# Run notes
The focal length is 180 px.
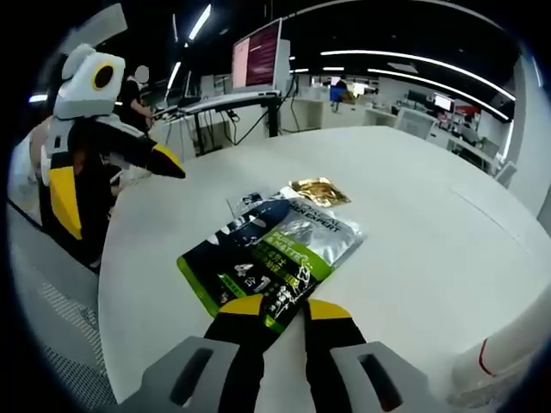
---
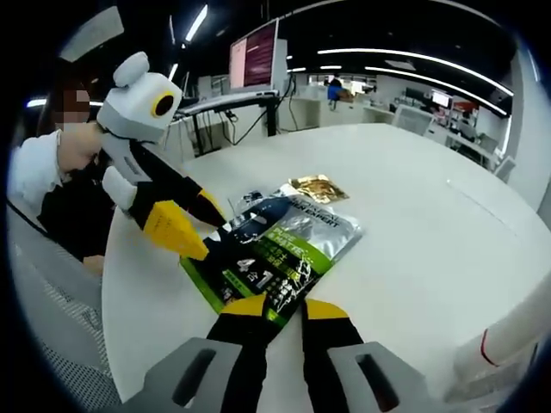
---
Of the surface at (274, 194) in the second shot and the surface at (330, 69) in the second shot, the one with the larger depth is the surface at (330, 69) in the second shot.
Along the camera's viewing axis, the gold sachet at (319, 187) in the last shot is 251 millimetres out.
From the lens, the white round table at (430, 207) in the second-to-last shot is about 215 millimetres away.
